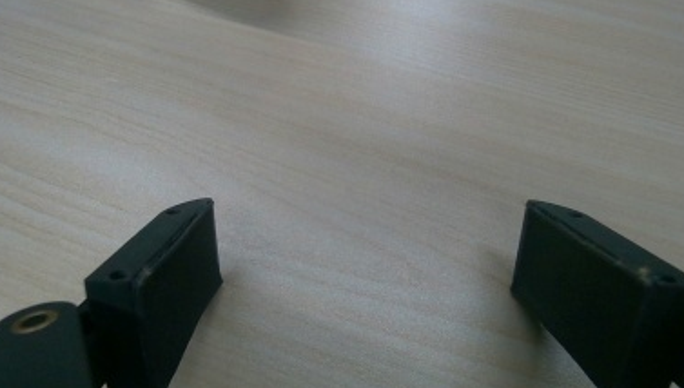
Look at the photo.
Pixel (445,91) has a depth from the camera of 14.3 cm.
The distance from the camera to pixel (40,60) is 14.5 cm.
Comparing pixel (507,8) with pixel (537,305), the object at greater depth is pixel (507,8).
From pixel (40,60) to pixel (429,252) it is 15.8 cm.
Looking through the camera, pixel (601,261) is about 6.8 cm away.
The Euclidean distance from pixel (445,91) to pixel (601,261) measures 8.9 cm.
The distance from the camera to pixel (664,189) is 12.6 cm.
